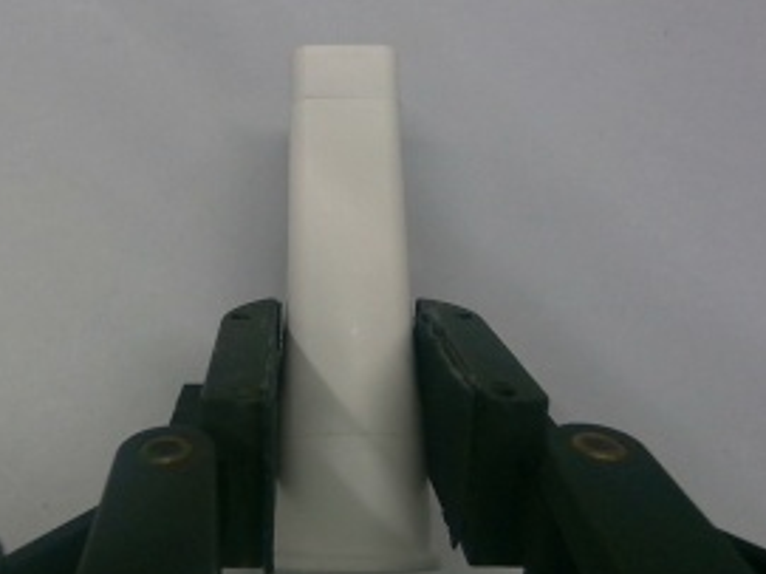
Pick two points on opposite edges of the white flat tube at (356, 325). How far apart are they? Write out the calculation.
Physical size ≈ 7.5 cm
Opposite edges: (356, 46), (356, 569)
Apparent size = 569 − 46 = 523 px
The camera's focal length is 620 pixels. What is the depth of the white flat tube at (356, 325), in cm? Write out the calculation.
Depth = focal length × physical size / apparent size = 620 × 7.5 / 523 = 8.9 cm
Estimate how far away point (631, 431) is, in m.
0.125
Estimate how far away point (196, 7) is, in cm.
13.9
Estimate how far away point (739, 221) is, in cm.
13.7
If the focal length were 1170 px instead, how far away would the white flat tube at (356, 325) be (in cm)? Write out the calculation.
Depth = focal length × physical size / apparent size = 1170 × 7.5 / 523 = 16.8 cm
